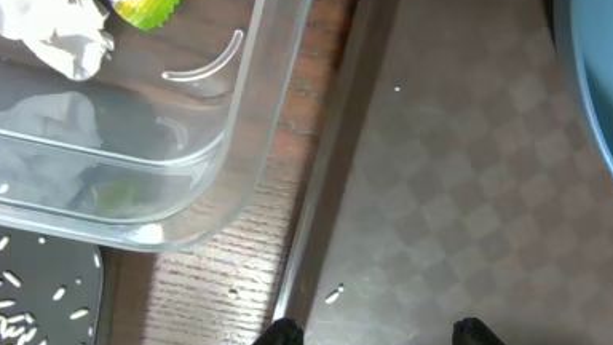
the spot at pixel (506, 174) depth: 194 mm.
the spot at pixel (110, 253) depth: 203 mm.
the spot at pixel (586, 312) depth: 211 mm.
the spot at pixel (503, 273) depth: 205 mm.
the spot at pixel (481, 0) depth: 177 mm.
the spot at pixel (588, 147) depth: 191 mm.
